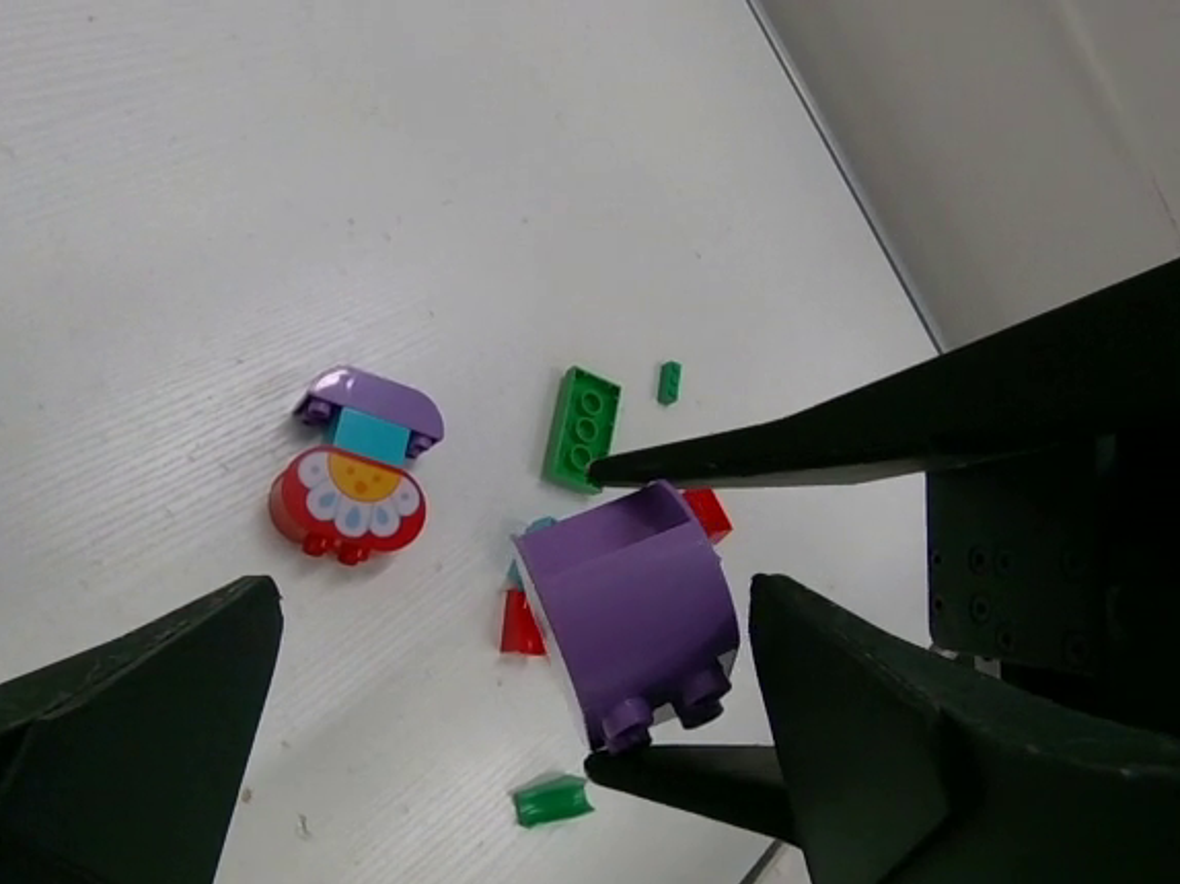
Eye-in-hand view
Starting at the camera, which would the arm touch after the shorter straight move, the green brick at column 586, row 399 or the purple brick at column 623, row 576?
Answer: the purple brick
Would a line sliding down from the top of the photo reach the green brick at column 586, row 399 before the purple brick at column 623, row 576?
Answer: yes
